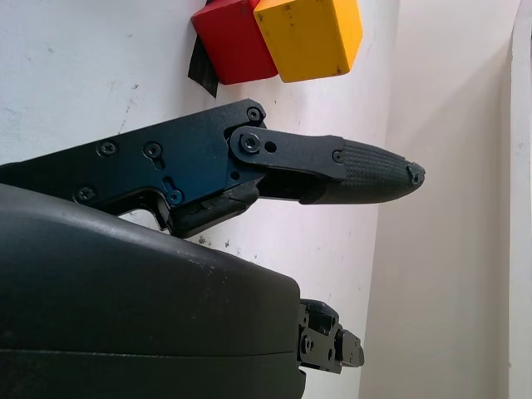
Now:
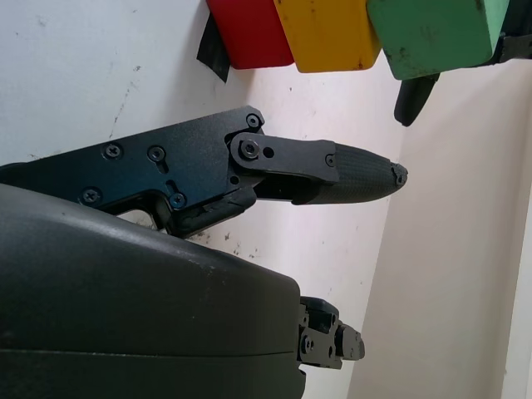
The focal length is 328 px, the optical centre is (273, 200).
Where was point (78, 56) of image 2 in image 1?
[83, 77]
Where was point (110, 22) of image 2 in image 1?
[109, 46]
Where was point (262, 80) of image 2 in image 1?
[248, 94]
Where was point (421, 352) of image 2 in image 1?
[425, 353]
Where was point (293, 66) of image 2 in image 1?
[278, 78]
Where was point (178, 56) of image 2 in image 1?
[171, 74]
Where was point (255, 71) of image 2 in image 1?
[242, 86]
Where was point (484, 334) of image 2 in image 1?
[484, 328]
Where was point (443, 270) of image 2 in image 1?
[438, 269]
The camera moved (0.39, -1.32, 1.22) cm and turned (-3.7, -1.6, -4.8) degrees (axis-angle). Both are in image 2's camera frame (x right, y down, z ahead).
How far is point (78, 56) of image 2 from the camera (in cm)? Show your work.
Same point in image 1: (83, 77)
Lens distortion: small
Without the rotation = (83, 77) rotated by (3.7, 1.6, 4.8) degrees = (102, 39)
Shift in x = 102 - 78 = 24 px
Pixels from centre = 102 - 273 = -171 px
Depth = (focal length * move right - pixels from centre * move ahead) / shift = (328 * 0.39 - (-171) * 1.22) / 24 = (127.92 - (-208.62)) / 24 = 336.54 / 24 = 14.0 cm
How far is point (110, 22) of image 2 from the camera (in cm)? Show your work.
Same point in image 1: (109, 46)
Lens distortion: small
Without the rotation = (109, 46) rotated by (3.7, 1.6, 4.8) degrees = (129, 8)
Shift in x = 129 - 110 = 19 px
Pixels from centre = 129 - 273 = -144 px
Depth = (focal length * move right - pixels from centre * move ahead) / shift = (328 * 0.39 - (-144) * 1.22) / 19 = (127.92 - (-175.68)) / 19 = 303.6 / 19 = 16.0 cm
